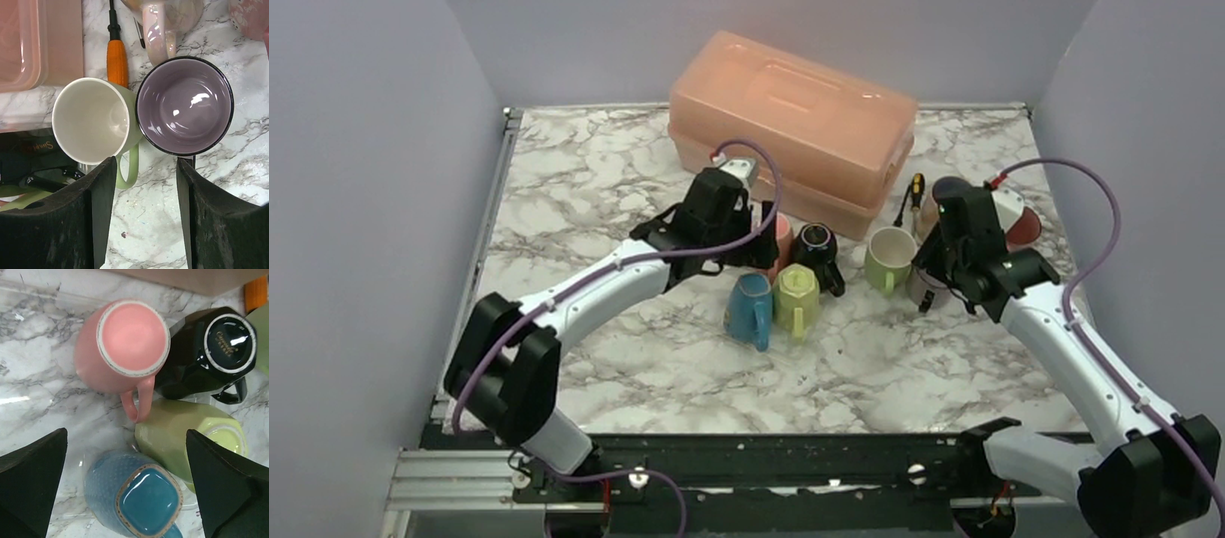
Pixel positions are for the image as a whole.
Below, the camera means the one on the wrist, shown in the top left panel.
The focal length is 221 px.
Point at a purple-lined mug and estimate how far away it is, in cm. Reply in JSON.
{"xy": [185, 106], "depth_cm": 27.5}
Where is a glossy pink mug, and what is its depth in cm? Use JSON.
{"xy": [161, 28], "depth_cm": 18.4}
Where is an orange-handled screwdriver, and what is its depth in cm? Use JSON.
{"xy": [117, 59], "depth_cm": 27.3}
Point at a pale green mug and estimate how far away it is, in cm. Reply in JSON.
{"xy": [91, 120], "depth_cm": 25.3}
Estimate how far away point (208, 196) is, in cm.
8.4
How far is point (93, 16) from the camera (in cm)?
29.8
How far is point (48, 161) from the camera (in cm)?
26.9
